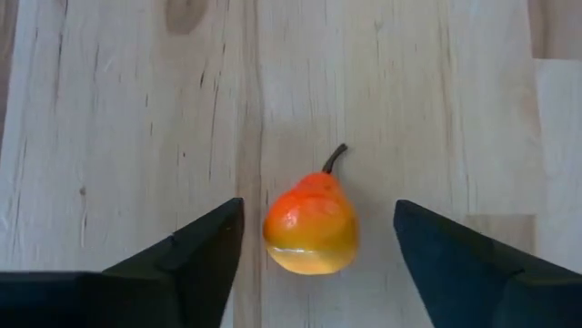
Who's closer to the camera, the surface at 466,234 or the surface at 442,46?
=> The surface at 466,234
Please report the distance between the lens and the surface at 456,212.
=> Roughly 12.0 centimetres
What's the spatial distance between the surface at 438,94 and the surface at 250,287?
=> Roughly 11.1 centimetres
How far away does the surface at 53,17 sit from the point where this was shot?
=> Roughly 11.7 centimetres
